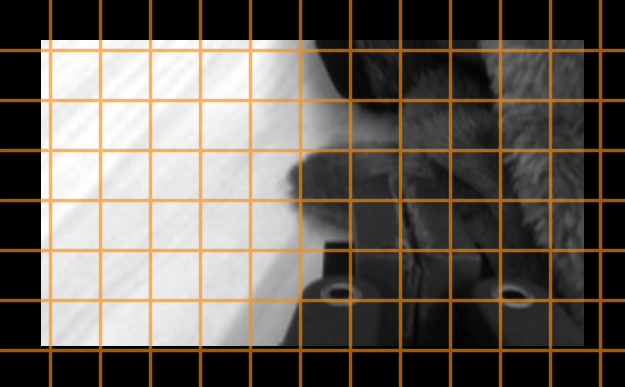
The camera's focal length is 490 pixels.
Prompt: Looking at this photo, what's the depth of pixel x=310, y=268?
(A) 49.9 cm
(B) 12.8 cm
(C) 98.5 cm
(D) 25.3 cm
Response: (B) 12.8 cm

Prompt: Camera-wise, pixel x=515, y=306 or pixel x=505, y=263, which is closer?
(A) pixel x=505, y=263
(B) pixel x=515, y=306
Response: (B) pixel x=515, y=306

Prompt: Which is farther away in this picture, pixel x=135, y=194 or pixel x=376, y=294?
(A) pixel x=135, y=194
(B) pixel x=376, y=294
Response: (A) pixel x=135, y=194

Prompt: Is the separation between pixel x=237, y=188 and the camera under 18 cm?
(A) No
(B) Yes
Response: (B) Yes

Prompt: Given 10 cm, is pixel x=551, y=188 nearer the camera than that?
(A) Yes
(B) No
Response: (A) Yes

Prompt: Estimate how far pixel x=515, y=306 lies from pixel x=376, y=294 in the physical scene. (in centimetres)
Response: 2.0 cm

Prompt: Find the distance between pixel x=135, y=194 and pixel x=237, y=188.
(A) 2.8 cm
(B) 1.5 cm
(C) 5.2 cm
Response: (A) 2.8 cm

